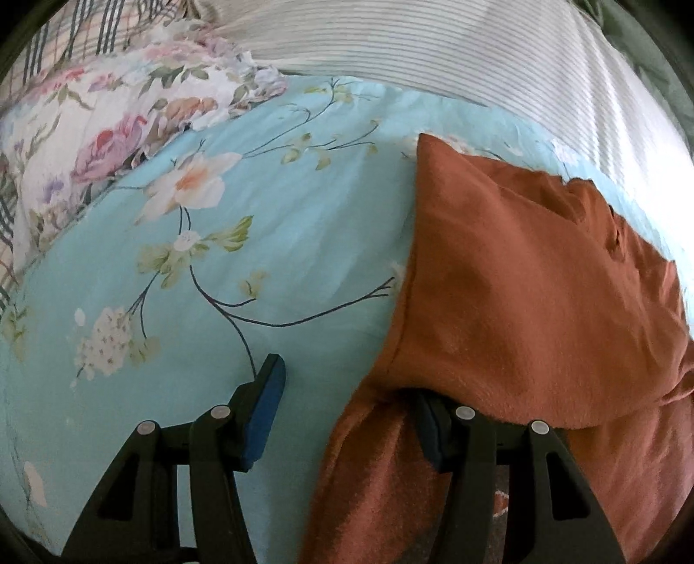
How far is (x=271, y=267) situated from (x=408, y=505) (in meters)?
0.14

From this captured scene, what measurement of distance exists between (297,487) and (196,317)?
3.97 inches

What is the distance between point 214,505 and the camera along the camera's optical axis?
4.1 cm

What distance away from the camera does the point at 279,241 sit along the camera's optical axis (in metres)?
0.17

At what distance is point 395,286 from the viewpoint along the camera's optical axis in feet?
0.49

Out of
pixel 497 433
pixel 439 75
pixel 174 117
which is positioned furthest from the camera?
pixel 439 75

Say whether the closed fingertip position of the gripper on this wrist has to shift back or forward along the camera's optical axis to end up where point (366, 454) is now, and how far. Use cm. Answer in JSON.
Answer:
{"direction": "back", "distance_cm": 3.7}

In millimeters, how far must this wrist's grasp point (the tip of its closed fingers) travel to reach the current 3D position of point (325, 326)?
20

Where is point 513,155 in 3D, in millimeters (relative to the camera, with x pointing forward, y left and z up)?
(240, -204, 162)

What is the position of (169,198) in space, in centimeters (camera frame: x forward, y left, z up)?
(19.0, 15.1, 8.2)

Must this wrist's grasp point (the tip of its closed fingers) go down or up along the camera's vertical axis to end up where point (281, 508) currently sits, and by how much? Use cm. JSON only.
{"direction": "down", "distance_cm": 5.7}

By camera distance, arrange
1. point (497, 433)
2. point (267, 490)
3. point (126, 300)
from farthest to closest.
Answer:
point (126, 300)
point (267, 490)
point (497, 433)

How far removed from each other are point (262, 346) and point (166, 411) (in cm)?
6.2

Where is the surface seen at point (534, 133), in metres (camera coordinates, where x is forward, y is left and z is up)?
(0.269, -0.286, 0.235)

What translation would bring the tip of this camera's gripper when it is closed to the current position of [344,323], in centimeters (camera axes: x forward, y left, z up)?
(0.6, -0.1, 1.9)

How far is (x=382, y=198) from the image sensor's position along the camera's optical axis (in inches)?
7.45

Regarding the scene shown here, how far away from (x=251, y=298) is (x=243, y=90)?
34.2 cm

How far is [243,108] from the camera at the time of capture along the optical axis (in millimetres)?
272

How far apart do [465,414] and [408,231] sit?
128 millimetres

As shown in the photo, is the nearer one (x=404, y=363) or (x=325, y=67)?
(x=404, y=363)

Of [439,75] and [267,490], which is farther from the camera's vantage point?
[439,75]

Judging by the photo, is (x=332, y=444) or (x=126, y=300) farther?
(x=126, y=300)

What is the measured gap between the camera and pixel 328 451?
0.10m

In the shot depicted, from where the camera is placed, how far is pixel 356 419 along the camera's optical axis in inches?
4.03

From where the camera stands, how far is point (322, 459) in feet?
0.32

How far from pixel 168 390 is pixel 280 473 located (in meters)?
0.07

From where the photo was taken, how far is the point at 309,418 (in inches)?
4.30
